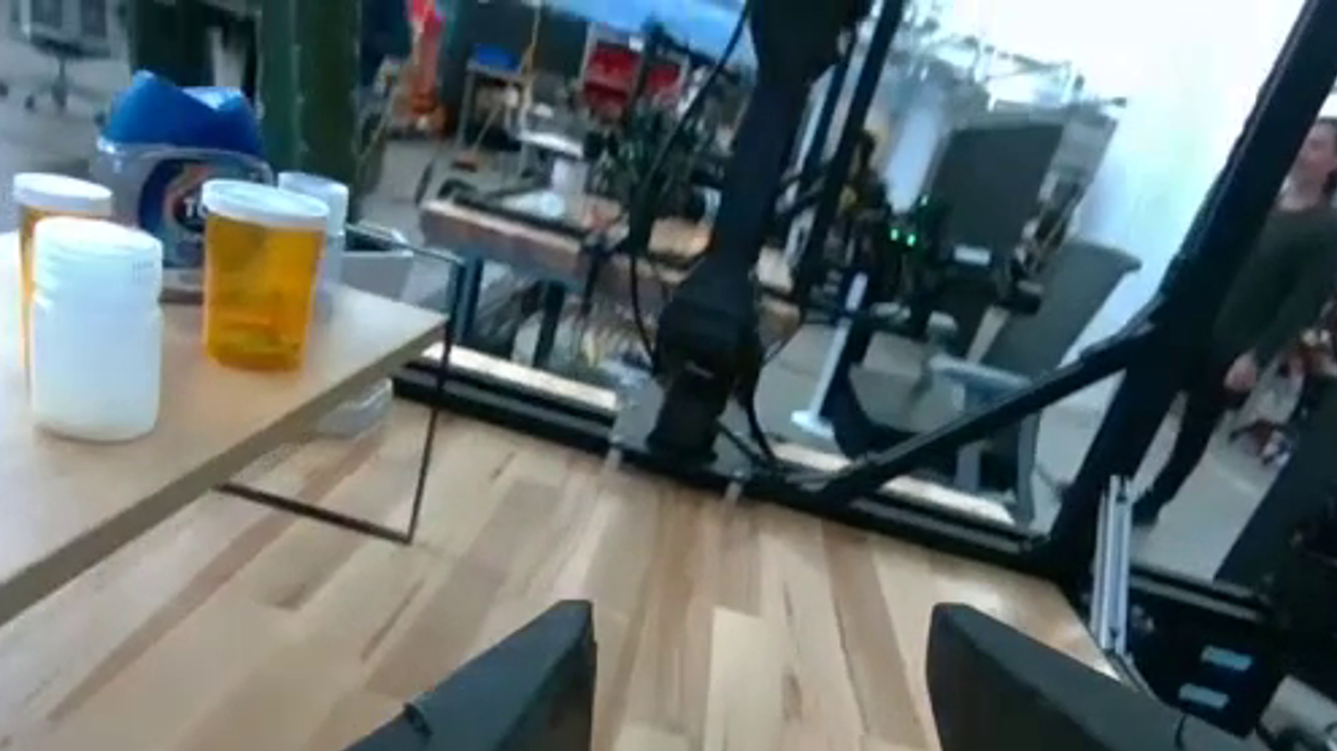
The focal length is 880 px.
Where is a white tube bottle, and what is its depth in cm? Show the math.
Location: (95, 336)
Edges: (95, 222), (95, 438)
Apparent span = 438 - 222 = 216 px
Physical span: about 6.3 cm
Distance = focal length * physical span / apparent span = 880 * 6.3 / 216 = 25.7 cm
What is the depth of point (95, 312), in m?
0.248
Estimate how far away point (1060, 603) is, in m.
0.754
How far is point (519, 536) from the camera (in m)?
0.597
